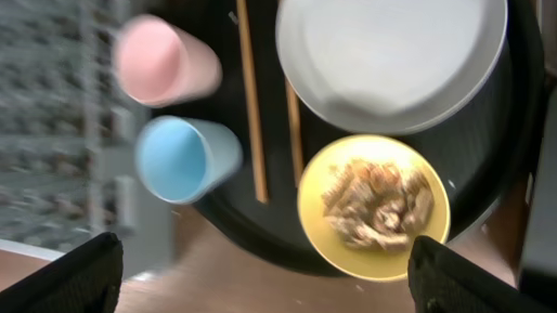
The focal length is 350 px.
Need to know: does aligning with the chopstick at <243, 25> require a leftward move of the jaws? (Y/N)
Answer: Y
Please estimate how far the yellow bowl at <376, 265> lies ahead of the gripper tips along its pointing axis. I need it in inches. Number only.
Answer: 5.8
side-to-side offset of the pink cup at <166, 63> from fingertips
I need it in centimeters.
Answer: 9.6 to the left
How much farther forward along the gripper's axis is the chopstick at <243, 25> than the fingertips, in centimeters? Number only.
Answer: 30.6
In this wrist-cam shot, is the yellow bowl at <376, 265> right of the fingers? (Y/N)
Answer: Y
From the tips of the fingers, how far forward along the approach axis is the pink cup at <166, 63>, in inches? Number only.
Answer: 10.3
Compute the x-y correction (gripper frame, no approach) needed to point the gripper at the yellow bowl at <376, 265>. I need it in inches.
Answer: 3.7 to the right, 6.3 down
